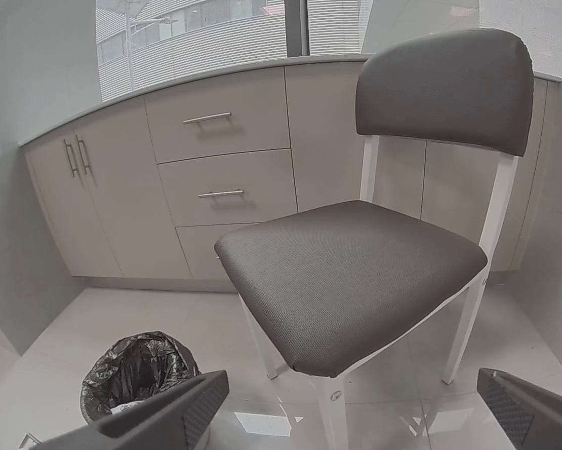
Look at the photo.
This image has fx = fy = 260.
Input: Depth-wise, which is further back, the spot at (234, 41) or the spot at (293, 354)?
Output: That's the spot at (234, 41).
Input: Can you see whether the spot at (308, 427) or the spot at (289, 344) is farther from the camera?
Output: The spot at (308, 427), I'd say.
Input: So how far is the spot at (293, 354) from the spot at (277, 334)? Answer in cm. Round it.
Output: approx 3 centimeters
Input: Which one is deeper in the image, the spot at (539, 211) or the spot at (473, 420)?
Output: The spot at (539, 211) is more distant.
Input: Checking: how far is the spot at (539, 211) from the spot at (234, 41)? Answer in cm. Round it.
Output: Around 140 centimeters.
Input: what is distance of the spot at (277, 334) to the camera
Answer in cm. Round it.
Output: Maybe 27 centimeters.
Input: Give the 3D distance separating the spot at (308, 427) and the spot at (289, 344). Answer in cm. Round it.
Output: 46 centimeters or so.
